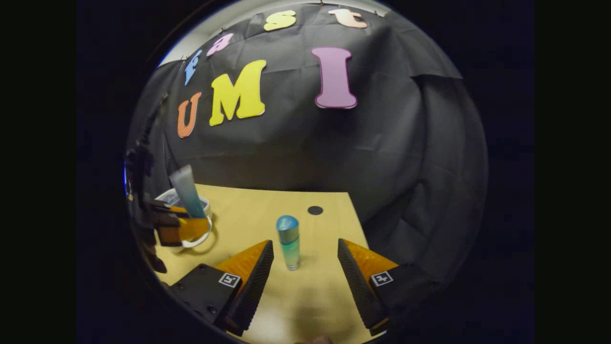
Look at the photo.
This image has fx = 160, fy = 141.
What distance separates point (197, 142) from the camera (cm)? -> 68.1
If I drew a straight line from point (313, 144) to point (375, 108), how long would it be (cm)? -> 32.3
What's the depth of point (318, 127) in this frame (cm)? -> 56.9
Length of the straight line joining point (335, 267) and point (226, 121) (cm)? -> 78.9
